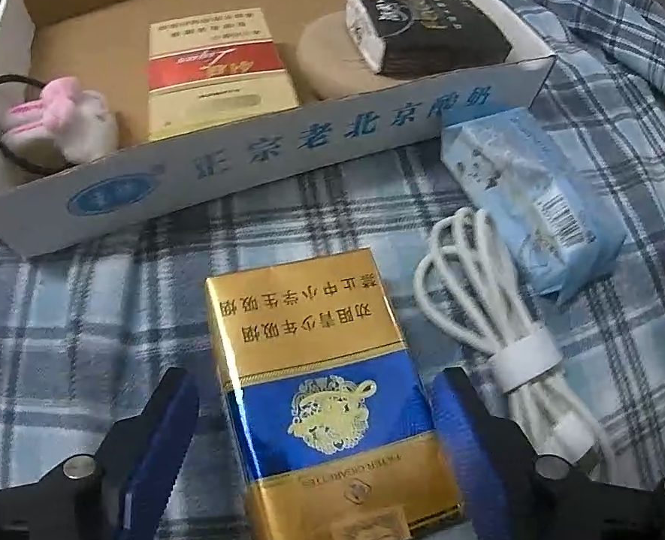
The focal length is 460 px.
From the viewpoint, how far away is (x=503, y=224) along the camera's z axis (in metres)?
0.17

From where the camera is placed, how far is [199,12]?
0.23 metres

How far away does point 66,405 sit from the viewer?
127 mm

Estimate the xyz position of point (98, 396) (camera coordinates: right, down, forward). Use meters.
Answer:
(-0.071, 0.039, 0.124)

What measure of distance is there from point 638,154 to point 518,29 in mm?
93

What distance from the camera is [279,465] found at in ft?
0.35

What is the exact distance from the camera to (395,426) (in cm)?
11.7

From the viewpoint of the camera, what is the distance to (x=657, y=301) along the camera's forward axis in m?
0.16

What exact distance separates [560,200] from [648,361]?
7.7cm

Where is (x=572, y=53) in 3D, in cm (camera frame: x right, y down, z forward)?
(15.5, -13.6, 24.2)

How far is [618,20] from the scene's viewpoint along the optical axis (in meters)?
0.24

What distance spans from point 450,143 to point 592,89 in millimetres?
129

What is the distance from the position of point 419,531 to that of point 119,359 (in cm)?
10.3

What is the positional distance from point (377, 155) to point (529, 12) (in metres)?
0.19

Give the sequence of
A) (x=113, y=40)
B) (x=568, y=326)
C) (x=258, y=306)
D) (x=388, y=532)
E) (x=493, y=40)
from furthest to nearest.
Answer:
(x=113, y=40) > (x=493, y=40) > (x=568, y=326) > (x=258, y=306) > (x=388, y=532)

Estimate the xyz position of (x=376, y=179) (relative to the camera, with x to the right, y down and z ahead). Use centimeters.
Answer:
(1.7, -3.6, 18.1)

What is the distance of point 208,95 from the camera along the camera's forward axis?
0.525ft

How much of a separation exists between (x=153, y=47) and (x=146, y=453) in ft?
0.56

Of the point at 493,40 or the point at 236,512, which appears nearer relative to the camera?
the point at 236,512

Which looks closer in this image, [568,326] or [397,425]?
[397,425]

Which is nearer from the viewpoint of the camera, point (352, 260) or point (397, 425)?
point (397, 425)

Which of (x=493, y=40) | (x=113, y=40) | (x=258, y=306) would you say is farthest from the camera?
(x=113, y=40)

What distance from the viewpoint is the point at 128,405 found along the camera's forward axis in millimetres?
129
